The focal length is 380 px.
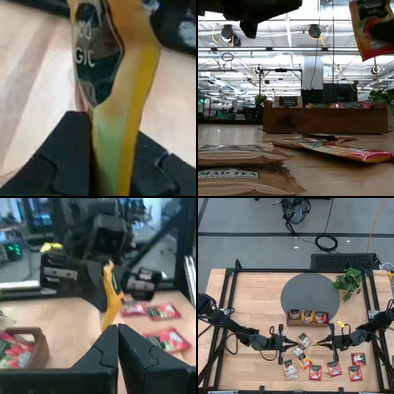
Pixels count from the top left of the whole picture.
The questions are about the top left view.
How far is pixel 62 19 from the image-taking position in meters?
0.603

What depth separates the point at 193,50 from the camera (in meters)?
0.633

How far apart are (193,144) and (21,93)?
184 mm

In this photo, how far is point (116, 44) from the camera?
7.5 cm

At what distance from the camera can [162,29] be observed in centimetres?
62.7

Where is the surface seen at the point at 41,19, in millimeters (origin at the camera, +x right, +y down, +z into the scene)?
(-90, -123, 574)

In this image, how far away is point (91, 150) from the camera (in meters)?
0.079

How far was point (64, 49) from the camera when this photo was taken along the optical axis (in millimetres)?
508

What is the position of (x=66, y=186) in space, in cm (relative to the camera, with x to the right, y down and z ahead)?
(-0.5, 1.4, 6.4)

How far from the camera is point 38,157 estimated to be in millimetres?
74

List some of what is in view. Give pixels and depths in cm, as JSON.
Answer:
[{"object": "orange-yellow tea sachet", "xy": [111, 44], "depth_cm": 7.5}]

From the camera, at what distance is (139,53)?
71 mm

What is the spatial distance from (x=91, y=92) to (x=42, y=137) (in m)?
0.261
